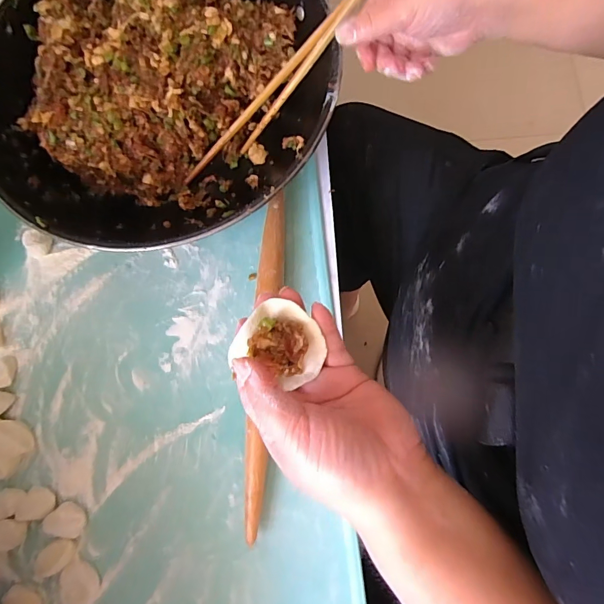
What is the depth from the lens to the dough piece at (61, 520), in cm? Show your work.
Edges: (42, 521), (86, 521)
True size parallel to the image plane ≈ 3.8 cm
Size in the image = 86 - 42 = 44 px
Focal length ≈ 400 px
Depth = focal length × true size / size in the image = 400 × 3.8 / 44 = 34.5 cm
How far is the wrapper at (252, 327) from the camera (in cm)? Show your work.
Edges: (239, 328), (324, 361)
True size parallel to the image plane ≈ 5.5 cm
Size in the image = √((324 - 239)² + (361 - 328)²) = 91 px
Depth = focal length × true size / size in the image = 400 × 5.5 / 91 = 24.2 cm
